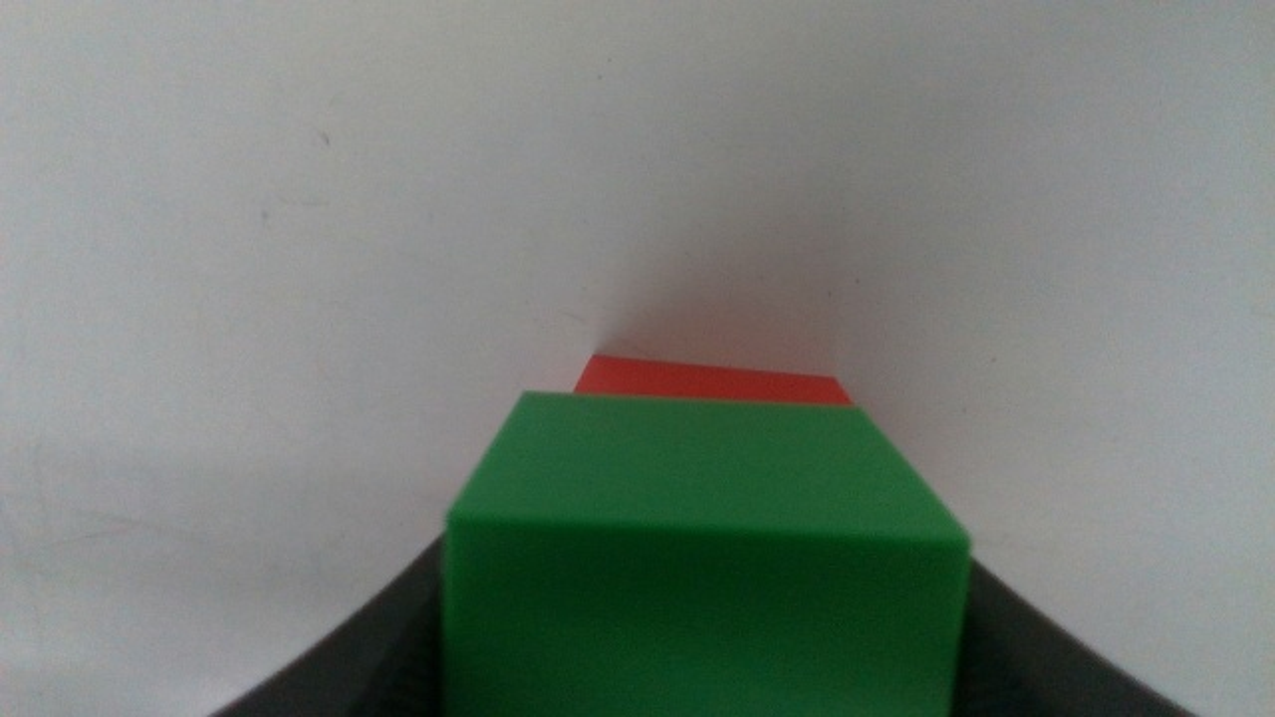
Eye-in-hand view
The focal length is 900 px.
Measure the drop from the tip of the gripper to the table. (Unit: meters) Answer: 0.062 m
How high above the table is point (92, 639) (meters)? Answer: 0.000 m
